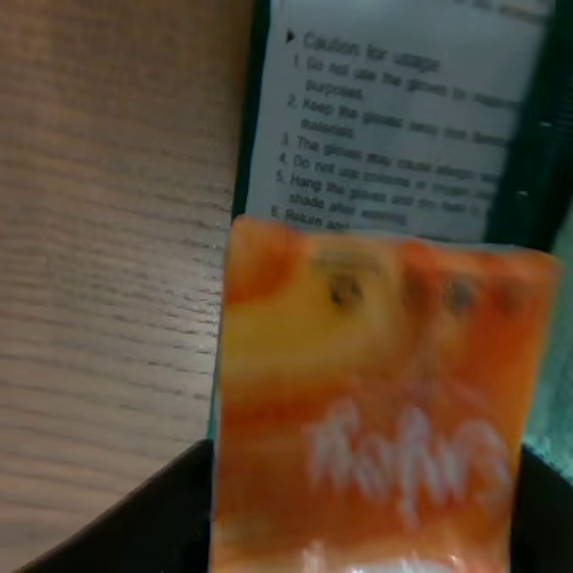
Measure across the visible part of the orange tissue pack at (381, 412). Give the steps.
Actual size ≈ 4.4 cm
Edge pixels: (221, 394), (523, 428)
Size in the image = √((523 − 221)² + (428 − 394)²) = 304 px
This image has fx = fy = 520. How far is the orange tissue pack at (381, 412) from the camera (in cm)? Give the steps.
Distance = focal length × actual size / size in the image = 520 × 4.4 / 304 = 7.5 cm
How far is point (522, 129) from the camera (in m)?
0.098
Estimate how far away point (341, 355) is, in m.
0.073
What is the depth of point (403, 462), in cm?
7.5
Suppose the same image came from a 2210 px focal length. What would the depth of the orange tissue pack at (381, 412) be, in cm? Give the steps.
Distance = focal length × actual size / size in the image = 2210 × 4.4 / 304 = 32.0 cm
